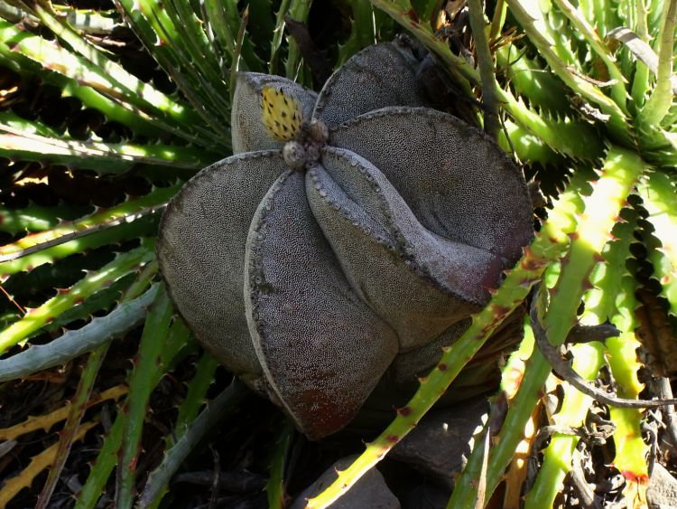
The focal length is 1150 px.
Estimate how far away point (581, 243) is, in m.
0.520
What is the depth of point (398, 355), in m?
0.570
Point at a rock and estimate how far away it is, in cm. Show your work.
Position in the image: (442, 440)
Edges: (413, 466), (487, 401)
Span in pixels = √((487 − 413)² + (466 − 401)²) = 98 px
Real span ≈ 5.0 cm
Distance = focal length × real span ÷ span in pixels = 1150 × 5.0 ÷ 98 = 58.7 cm
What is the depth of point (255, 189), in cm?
55.0
